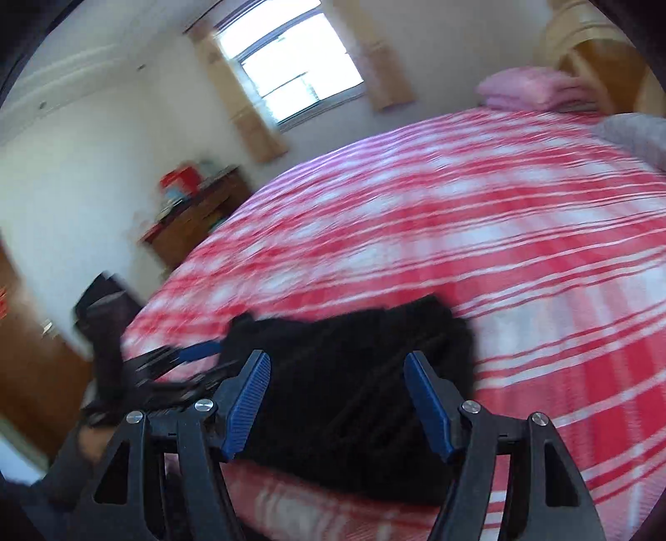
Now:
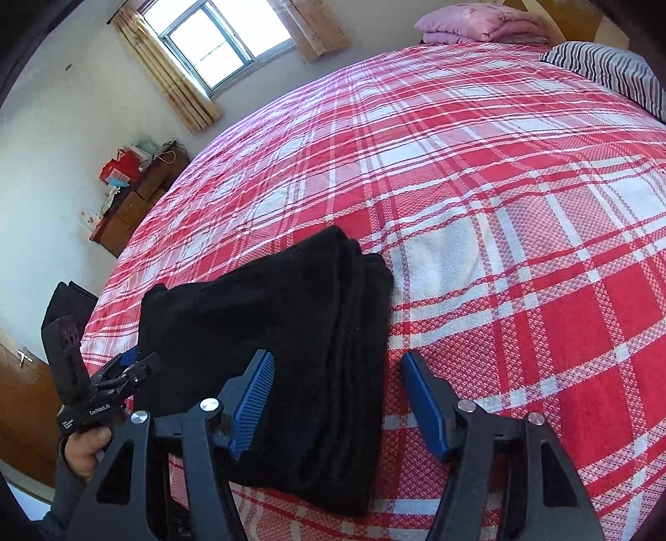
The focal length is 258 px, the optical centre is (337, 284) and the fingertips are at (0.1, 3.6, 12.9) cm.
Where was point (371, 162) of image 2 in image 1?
[454, 239]
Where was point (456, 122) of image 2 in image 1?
[526, 209]
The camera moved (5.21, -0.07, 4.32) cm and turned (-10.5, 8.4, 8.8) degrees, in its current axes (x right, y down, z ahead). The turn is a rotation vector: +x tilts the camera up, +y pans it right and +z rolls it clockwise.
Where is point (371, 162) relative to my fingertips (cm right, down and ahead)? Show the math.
Same point in image 1: (454, 239)
Lens distortion: too large to triangulate
Depth ≈ 23.3 cm
Right of the camera ≈ 3.3 cm
Down from the camera ≈ -12.1 cm
Offset = (right, down, depth) − fingertips = (3.3, -12.1, 23.3) − (0.1, 3.6, 12.9) = (3.2, -15.7, 10.4) cm
Between the fingers? no
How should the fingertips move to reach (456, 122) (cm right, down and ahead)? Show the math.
Same point in image 1: (526, 209)
Lens distortion: too large to triangulate
Depth ≈ 21.2 cm
Right of the camera ≈ 12.7 cm
Down from the camera ≈ -17.2 cm
Offset = (right, down, depth) − fingertips = (12.7, -17.2, 21.2) − (0.1, 3.6, 12.9) = (12.6, -20.8, 8.3) cm
Between the fingers? no
